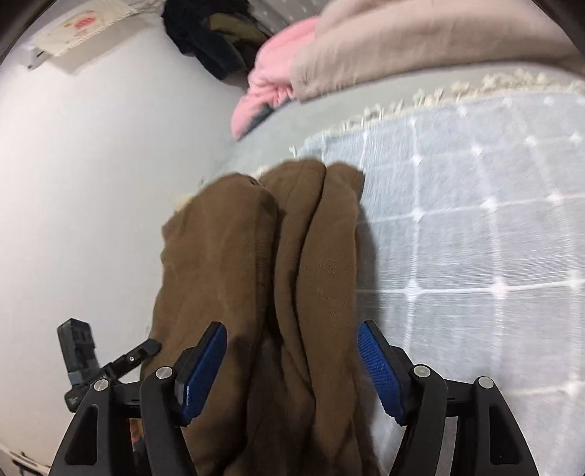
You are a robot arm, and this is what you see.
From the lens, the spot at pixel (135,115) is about 102 cm away.
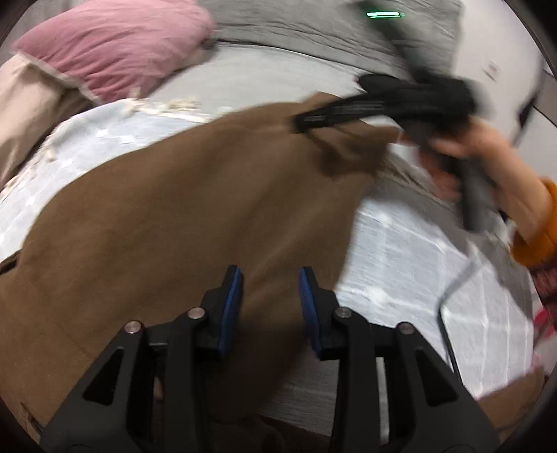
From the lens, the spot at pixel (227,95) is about 31 cm away.
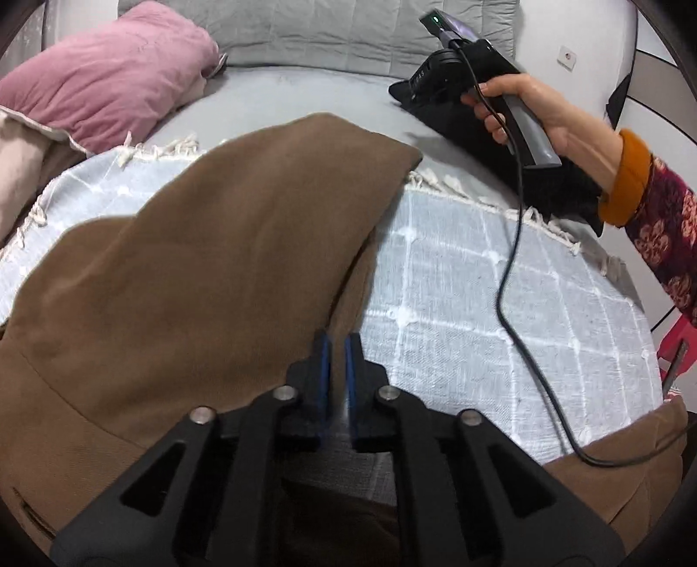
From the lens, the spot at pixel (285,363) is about 11 cm away.
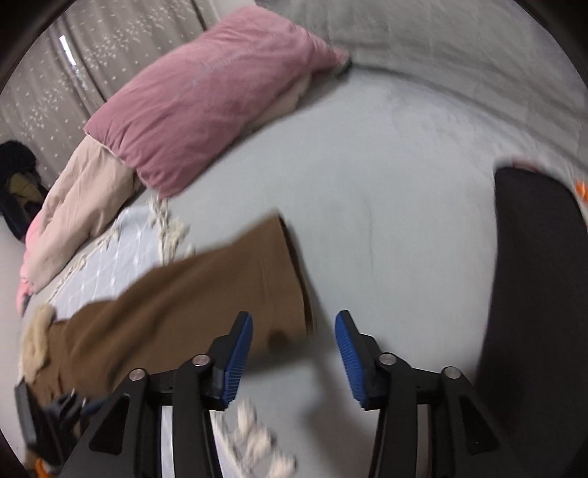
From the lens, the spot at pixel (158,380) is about 7 cm away.
